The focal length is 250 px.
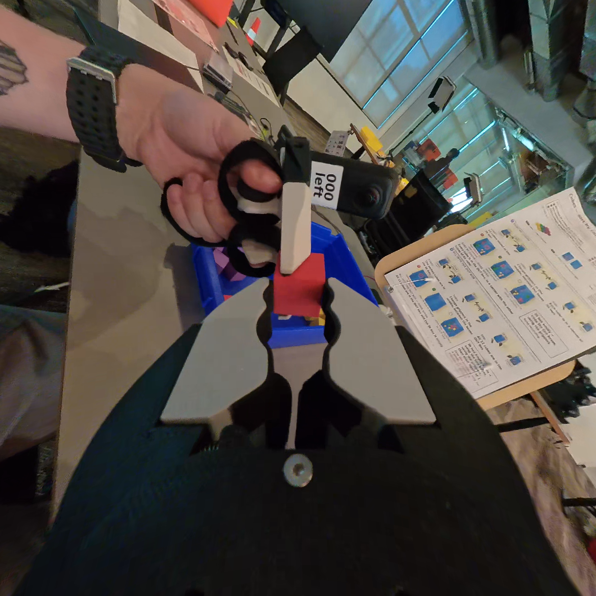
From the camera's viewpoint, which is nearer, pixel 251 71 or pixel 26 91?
pixel 26 91

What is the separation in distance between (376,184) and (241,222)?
0.125 metres

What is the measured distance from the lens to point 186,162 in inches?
7.70

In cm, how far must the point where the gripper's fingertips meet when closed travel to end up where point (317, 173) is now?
13.6

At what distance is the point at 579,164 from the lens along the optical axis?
374.3 centimetres

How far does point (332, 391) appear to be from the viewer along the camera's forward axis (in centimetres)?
7.1

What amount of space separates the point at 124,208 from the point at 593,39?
15.958 feet

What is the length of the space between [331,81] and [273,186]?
6.006 m

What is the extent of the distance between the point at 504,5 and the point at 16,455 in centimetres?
679.5

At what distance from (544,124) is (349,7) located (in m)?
3.642

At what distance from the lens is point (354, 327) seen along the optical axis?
93 mm

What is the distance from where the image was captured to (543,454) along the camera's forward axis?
3.530 meters

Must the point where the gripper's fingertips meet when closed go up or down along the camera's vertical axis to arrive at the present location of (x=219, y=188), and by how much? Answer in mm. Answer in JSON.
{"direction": "up", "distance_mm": 64}

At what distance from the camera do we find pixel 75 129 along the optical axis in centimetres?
19.2

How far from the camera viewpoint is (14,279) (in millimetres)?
800

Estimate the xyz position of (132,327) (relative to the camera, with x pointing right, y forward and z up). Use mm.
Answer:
(-177, 268, -31)

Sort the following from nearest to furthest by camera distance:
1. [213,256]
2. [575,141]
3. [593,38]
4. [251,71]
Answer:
[213,256], [251,71], [593,38], [575,141]

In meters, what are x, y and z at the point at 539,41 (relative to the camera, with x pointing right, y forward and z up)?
(3.104, 3.208, 3.295)

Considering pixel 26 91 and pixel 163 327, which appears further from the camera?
pixel 163 327

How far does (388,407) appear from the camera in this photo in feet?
0.217

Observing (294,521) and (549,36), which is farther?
(549,36)

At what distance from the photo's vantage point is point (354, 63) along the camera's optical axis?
15.015ft

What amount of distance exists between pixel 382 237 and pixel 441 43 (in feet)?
17.487

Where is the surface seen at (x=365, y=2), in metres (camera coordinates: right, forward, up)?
(0.750, 2.778, 3.282)

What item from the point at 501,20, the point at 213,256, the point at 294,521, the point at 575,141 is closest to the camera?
the point at 294,521

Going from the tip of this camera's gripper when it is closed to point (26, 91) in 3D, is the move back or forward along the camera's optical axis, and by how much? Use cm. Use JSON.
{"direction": "forward", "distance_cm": 3.8}

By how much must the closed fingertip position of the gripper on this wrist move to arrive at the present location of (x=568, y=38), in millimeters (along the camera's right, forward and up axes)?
(3363, 2964, 3220)
